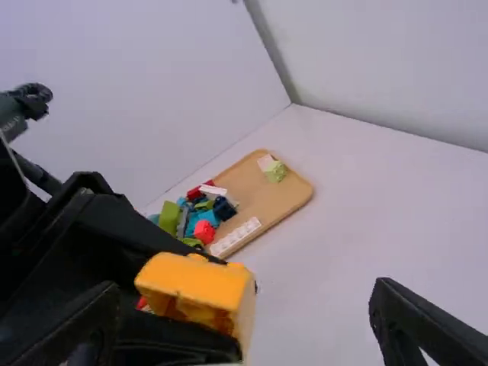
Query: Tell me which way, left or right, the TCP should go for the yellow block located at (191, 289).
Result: Left
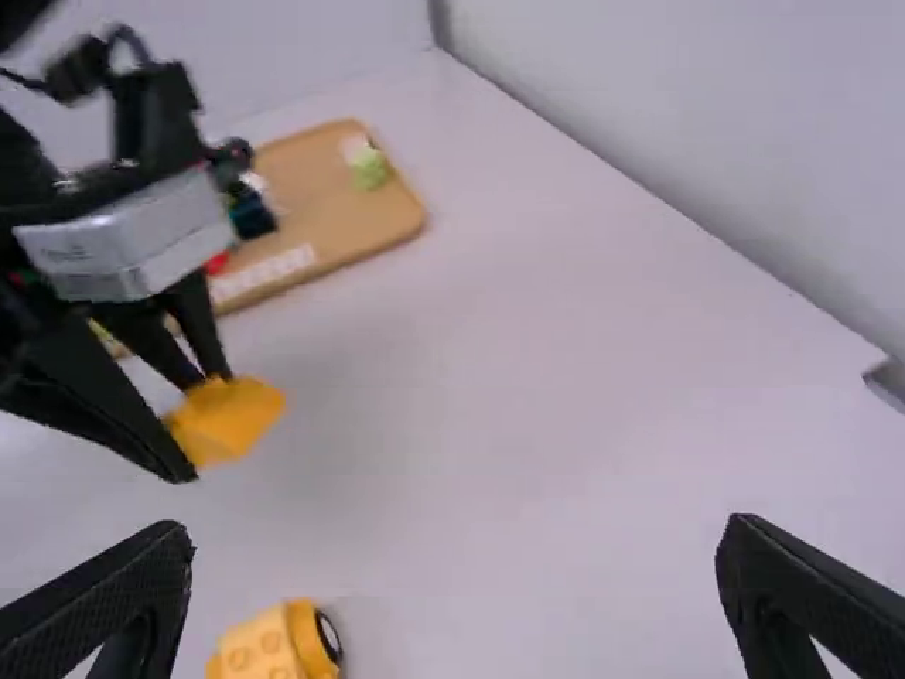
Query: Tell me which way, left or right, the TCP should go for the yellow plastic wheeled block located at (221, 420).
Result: Left
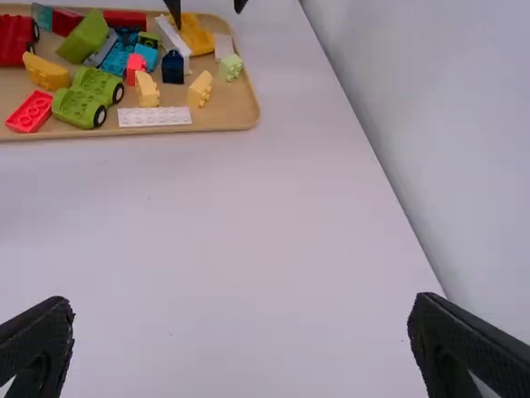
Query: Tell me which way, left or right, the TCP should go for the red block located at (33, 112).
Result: Left
